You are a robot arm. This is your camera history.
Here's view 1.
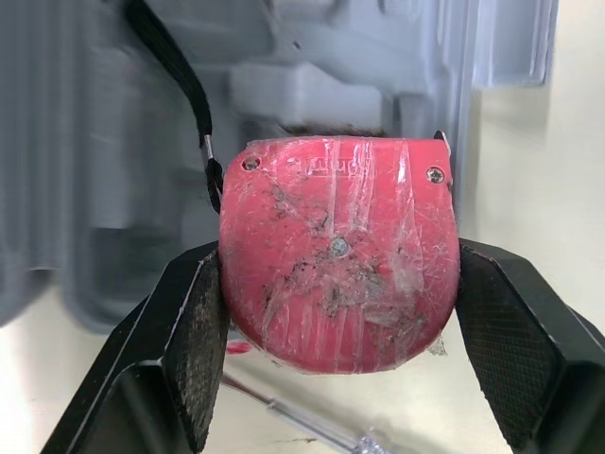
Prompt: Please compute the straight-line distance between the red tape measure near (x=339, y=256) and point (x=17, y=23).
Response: approximately 4.4 in

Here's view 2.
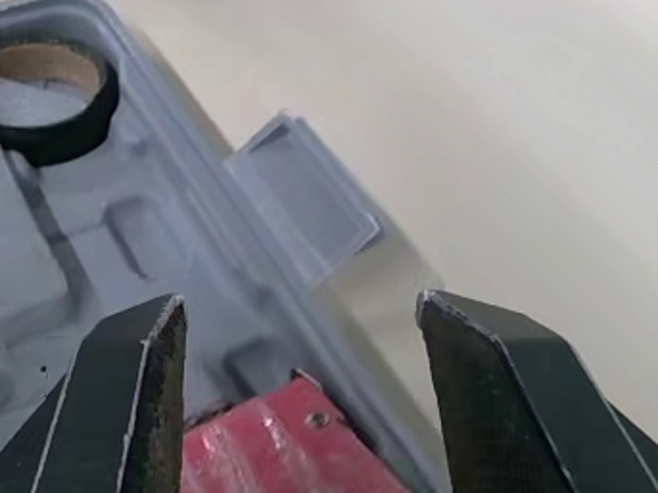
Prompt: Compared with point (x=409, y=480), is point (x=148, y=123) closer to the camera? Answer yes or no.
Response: no

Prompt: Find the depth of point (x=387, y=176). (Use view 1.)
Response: approximately 3.5 in

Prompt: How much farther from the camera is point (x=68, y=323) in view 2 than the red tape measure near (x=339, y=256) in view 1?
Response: 3.2 in

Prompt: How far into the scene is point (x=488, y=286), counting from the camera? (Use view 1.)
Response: approximately 3.0 in

